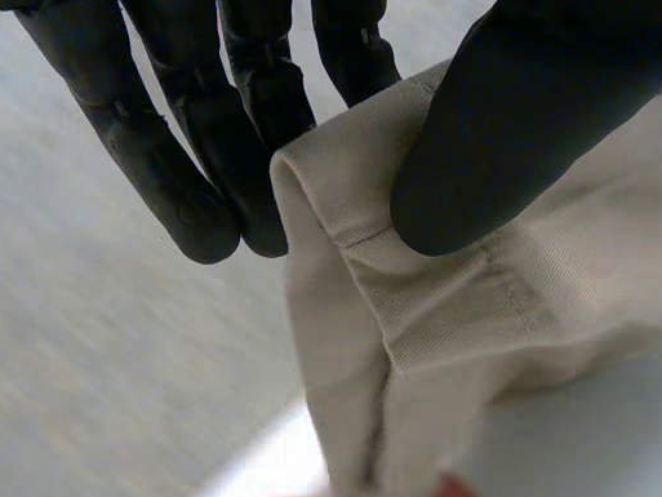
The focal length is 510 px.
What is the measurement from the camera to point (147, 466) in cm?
53.5

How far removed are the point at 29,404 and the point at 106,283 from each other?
0.142 metres

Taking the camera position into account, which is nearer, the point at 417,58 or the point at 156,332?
the point at 156,332

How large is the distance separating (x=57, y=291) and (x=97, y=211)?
94 mm

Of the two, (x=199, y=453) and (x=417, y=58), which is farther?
(x=417, y=58)

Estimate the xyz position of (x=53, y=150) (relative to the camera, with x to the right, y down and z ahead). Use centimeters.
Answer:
(-29.6, -10.5, 53.8)

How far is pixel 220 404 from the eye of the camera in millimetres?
568

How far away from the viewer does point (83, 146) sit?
54.9cm

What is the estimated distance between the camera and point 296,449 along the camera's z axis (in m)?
0.492

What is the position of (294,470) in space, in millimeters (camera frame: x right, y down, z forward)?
(-33, 202, 454)

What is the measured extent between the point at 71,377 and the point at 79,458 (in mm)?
84

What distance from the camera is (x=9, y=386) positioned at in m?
0.501

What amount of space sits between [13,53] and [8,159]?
11.5 centimetres

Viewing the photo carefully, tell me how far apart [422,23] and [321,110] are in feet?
0.694

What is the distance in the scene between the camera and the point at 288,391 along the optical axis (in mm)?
600

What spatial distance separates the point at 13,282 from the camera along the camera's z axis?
514 millimetres

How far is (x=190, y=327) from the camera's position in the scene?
22.25 inches

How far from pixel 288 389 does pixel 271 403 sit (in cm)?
2.6

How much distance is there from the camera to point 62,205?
0.536 m

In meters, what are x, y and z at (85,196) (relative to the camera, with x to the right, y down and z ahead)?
(-0.264, -0.056, 0.544)
